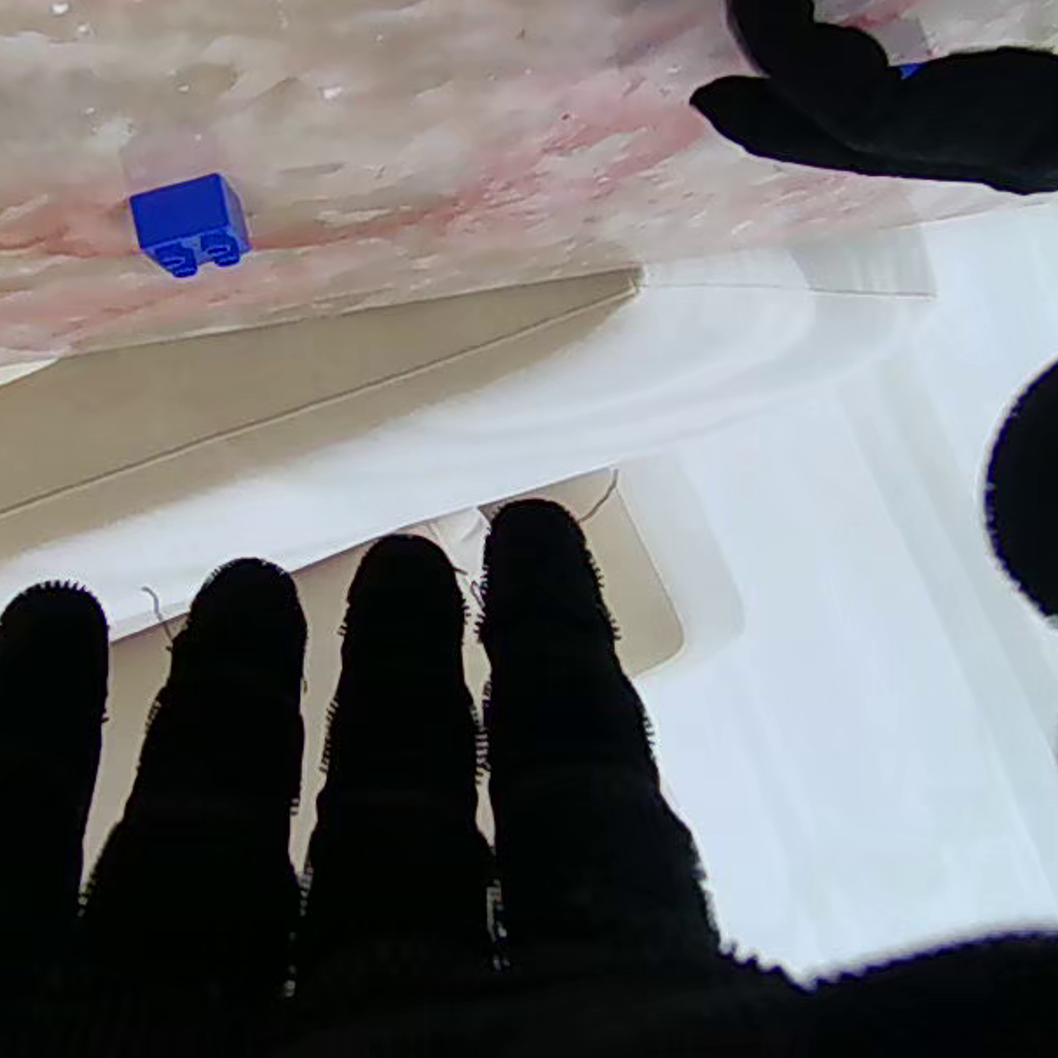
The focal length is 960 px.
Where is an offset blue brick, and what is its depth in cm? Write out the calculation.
Location: (187, 213)
Opposite edges: (138, 241), (243, 215)
Apparent span = sqrt((243 - 138)**2 + (241 - 215)**2) = 108 px
Actual span ~ 3.5 cm
Distance = focal length * actual span / apparent span = 960 * 3.5 / 108 = 31.1 cm
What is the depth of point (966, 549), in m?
0.633
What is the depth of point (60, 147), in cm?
27.0
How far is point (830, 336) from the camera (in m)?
0.652
